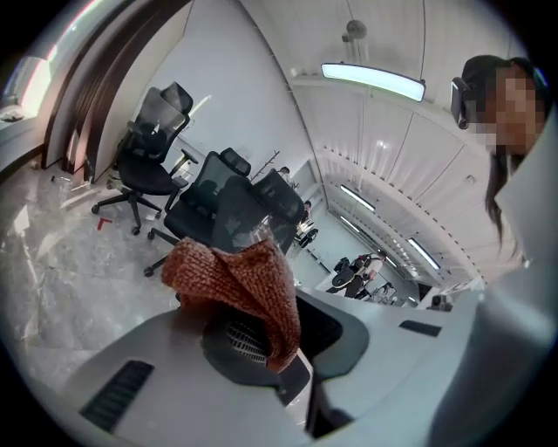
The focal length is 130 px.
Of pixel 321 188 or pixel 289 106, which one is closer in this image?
pixel 289 106

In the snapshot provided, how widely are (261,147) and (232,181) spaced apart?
2.399 m

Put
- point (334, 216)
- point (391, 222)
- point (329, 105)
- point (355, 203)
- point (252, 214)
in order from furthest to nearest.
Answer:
point (334, 216), point (355, 203), point (391, 222), point (329, 105), point (252, 214)

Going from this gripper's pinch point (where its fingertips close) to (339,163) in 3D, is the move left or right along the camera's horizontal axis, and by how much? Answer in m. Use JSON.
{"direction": "right", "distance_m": 1.597}

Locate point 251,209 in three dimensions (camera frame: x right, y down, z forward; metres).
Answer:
(-0.121, -0.060, 0.580)

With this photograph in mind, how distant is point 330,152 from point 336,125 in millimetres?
1007

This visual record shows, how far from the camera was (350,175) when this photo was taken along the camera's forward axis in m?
3.472

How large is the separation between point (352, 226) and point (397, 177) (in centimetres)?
307.6

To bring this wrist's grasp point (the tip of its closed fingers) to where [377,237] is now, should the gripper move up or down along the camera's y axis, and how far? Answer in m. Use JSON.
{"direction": "down", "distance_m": 0.557}

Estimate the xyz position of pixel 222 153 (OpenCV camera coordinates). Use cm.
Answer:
(-55.8, -69.3, 117.4)

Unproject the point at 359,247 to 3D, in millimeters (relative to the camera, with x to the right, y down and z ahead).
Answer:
(3171, 982, 4645)

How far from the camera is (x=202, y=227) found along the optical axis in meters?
0.898

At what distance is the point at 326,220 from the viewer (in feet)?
17.701

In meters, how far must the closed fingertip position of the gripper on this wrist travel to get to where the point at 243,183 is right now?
0.509

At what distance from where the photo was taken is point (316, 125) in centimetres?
268.6

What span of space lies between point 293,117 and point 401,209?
11.236 feet

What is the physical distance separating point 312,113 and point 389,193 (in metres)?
2.487

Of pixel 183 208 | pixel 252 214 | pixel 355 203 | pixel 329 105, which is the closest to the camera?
pixel 252 214

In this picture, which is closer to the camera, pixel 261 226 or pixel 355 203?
pixel 261 226

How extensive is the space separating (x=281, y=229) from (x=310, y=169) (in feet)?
13.138

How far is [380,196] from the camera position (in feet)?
9.941

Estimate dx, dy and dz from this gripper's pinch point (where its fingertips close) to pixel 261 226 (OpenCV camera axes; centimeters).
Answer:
(-8.9, -3.3, 52.7)

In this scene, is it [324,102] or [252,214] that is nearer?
[252,214]

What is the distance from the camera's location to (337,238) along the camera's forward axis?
4924mm

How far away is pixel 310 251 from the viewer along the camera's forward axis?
4856 millimetres

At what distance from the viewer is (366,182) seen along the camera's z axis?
307.5 centimetres

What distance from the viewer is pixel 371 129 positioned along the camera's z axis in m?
1.680
